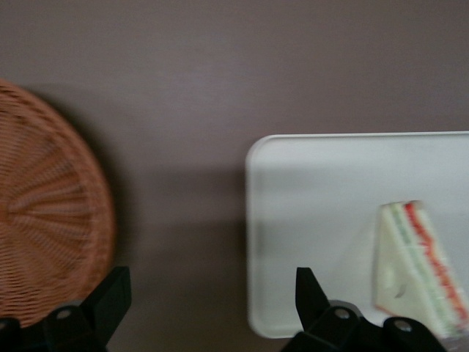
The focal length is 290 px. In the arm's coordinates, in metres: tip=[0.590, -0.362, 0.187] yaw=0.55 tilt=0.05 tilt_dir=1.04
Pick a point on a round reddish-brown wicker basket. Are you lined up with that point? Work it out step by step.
Round reddish-brown wicker basket: at (57, 213)
Going straight down, the gripper lands at: (219, 200)
Gap right in the picture ≈ -0.190 m
Gap up in the picture ≈ -0.009 m
Picture right, in the arm's axes = (cos(yaw), sin(yaw)) = (cos(0.55), sin(0.55)) = (0.853, 0.523)
Picture up, in the arm's axes = (-sin(yaw), cos(yaw)) = (-0.523, 0.853)
Move = gap right × picture right + gap up × picture up = -0.190 × (0.853, 0.523) + (-0.009) × (-0.523, 0.853) = (-0.157, -0.107) m
New position = tip + move = (0.590, -0.362) + (-0.157, -0.107) = (0.433, -0.469) m
Length of the move = √((-0.157)² + (-0.107)²) = 0.190 m
Lined up (within 0.02 m)? 0.190 ≥ 0.02, so no
